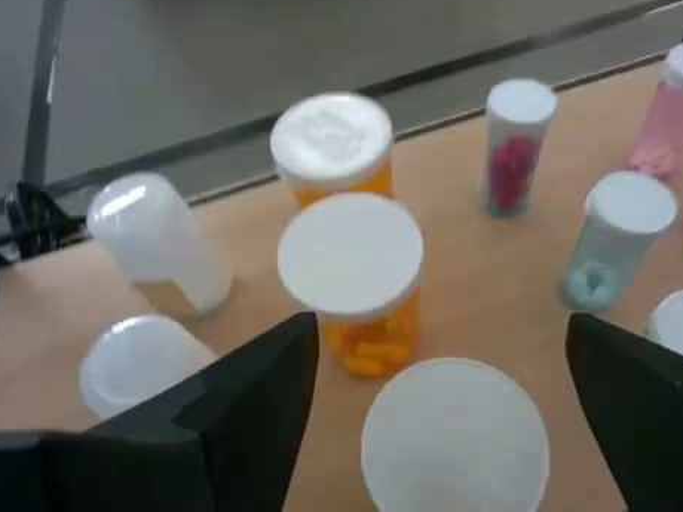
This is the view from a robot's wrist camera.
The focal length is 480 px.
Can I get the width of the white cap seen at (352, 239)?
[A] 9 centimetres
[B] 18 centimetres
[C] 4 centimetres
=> C
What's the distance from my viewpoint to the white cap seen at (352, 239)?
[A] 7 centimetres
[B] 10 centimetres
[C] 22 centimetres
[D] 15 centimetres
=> D
